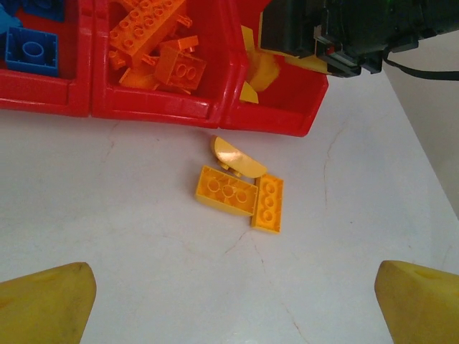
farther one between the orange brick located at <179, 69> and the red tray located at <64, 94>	the orange brick
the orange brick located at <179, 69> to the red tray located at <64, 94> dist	0.106 m
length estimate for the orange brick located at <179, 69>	0.046 m
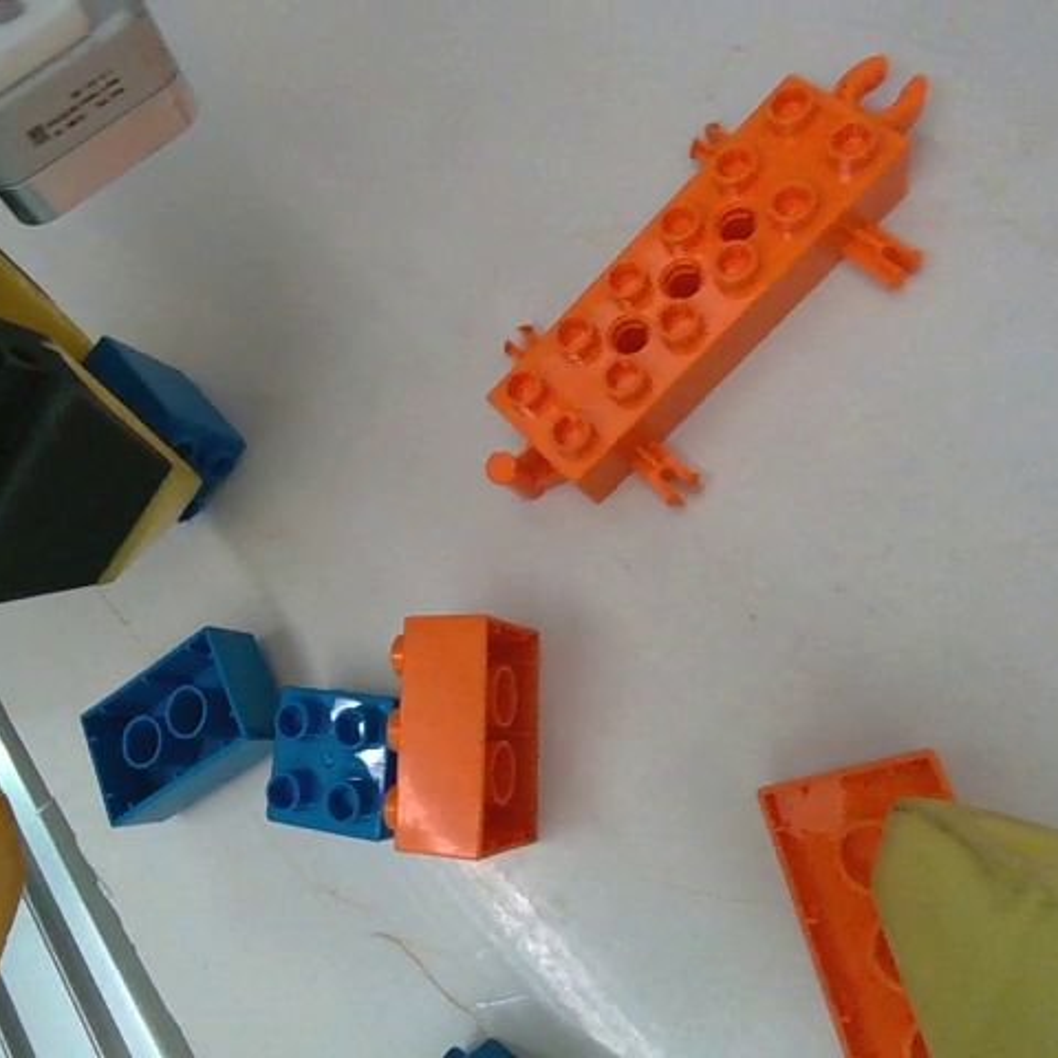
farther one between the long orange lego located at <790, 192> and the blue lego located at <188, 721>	the blue lego
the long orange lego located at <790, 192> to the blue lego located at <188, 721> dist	0.185 m
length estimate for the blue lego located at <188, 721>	0.052 m
